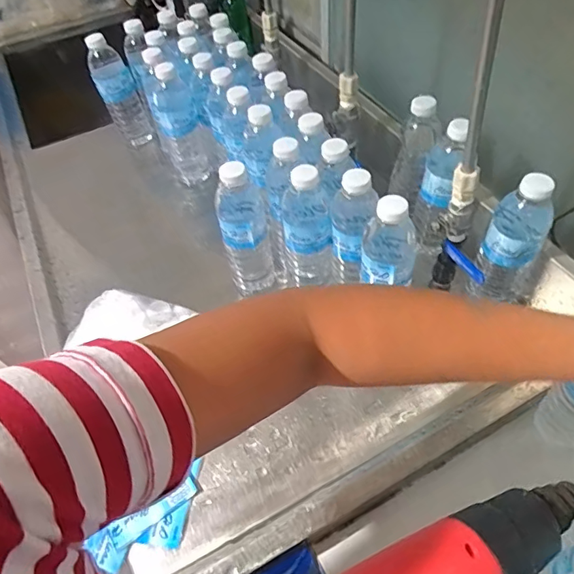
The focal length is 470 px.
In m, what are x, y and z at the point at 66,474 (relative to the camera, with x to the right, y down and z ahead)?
(-0.096, 0.082, 0.204)

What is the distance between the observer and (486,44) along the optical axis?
40.5 cm

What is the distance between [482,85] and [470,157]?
8.8cm

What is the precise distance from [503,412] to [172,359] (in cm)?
44.4

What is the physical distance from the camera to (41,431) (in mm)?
201

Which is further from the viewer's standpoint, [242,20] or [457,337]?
[242,20]

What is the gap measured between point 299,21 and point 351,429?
1054 millimetres

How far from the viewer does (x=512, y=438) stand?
58.6 cm

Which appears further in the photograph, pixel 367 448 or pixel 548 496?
pixel 367 448

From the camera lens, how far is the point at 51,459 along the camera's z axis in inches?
7.94

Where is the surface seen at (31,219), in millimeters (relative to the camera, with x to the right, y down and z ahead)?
(-477, -125, 874)

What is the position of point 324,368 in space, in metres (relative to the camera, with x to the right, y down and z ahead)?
(0.027, 0.058, 0.335)

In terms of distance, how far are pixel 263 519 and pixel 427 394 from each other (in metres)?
0.235

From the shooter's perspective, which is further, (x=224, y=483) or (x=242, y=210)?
(x=242, y=210)

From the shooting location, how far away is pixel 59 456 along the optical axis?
203 mm

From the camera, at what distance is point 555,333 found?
0.995ft

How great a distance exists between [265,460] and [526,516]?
27.1 centimetres

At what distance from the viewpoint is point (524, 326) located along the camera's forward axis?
0.306 m

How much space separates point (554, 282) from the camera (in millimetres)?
570

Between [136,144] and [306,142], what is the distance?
47.7 cm

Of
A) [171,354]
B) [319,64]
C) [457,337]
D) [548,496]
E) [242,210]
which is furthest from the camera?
[319,64]

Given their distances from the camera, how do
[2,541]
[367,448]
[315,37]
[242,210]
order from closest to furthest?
[2,541]
[367,448]
[242,210]
[315,37]

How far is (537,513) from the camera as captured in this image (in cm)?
36.4
